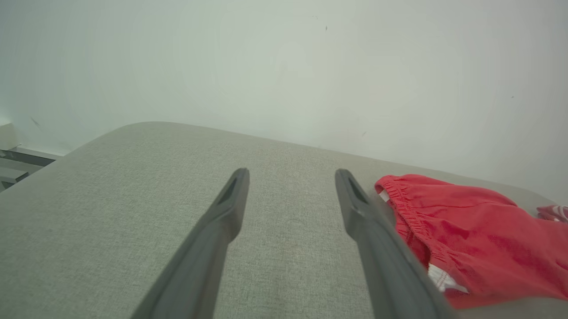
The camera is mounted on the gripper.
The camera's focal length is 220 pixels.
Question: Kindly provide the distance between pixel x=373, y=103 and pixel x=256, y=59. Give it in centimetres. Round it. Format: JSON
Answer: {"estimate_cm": 34}

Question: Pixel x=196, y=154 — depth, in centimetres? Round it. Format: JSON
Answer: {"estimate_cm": 36}

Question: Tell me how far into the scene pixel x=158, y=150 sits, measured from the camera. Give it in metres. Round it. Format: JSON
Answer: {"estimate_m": 0.35}

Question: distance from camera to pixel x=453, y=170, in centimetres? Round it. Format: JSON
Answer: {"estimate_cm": 70}

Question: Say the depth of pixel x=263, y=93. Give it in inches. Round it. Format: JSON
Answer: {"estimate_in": 24}

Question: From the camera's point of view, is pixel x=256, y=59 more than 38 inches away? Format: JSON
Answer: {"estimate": false}

